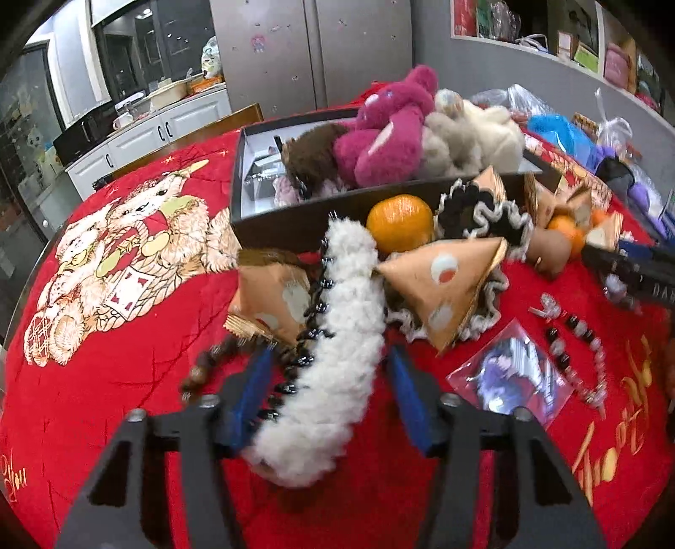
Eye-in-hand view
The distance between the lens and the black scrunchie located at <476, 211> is 97 mm.
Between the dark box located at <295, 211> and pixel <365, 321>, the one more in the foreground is pixel <365, 321>.
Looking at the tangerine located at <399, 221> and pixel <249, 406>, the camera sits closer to pixel <249, 406>.
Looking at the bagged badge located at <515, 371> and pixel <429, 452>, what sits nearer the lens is pixel <429, 452>.
